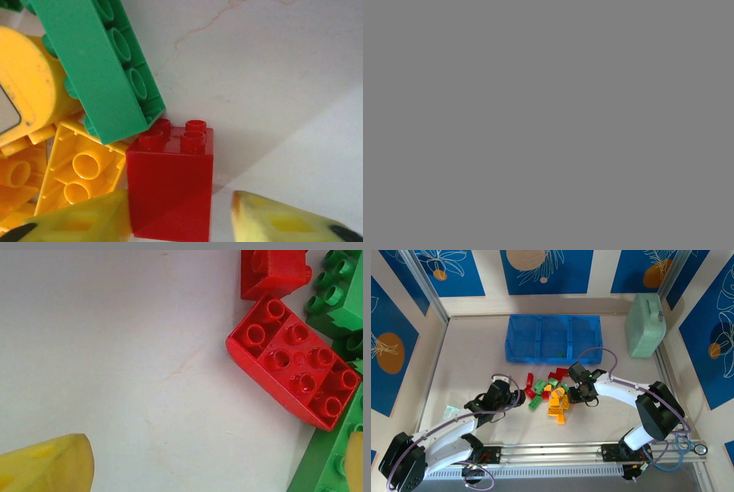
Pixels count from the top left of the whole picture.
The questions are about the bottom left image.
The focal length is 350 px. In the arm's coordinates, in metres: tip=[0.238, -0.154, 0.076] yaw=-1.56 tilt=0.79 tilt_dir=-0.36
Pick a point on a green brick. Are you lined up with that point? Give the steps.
Green brick: at (337, 459)
Spot straight below the gripper: (168, 440)
Gap right in the picture ≈ 0.072 m
Gap up in the picture ≈ -0.009 m
Picture right, in the arm's axes = (cos(yaw), sin(yaw)) = (cos(-1.56), sin(-1.56)) = (0.011, -1.000)
Picture up, in the arm's axes = (-sin(yaw), cos(yaw)) = (1.000, 0.011)
Move = gap right × picture right + gap up × picture up = 0.072 × (0.011, -1.000) + (-0.009) × (1.000, 0.011) = (-0.008, -0.072) m
Goal = tip + move = (0.238, -0.154) + (-0.008, -0.072) = (0.230, -0.226) m
Length of the move = √((-0.008)² + (-0.072)²) = 0.072 m
Lined up (within 0.02 m)? 0.072 ≥ 0.02, so no
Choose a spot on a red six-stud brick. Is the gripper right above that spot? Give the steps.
Red six-stud brick: at (292, 362)
Spot straight below the gripper: (168, 440)
Gap right in the picture ≈ 0.051 m
Gap up in the picture ≈ 0.033 m
Picture right, in the arm's axes = (cos(yaw), sin(yaw)) = (cos(-1.56), sin(-1.56)) = (0.011, -1.000)
Picture up, in the arm's axes = (-sin(yaw), cos(yaw)) = (1.000, 0.011)
Move = gap right × picture right + gap up × picture up = 0.051 × (0.011, -1.000) + 0.033 × (1.000, 0.011) = (0.034, -0.051) m
Goal = tip + move = (0.238, -0.154) + (0.034, -0.051) = (0.272, -0.205) m
Length of the move = √(0.034² + (-0.051)²) = 0.061 m
Lined up (within 0.02 m)? 0.061 ≥ 0.02, so no
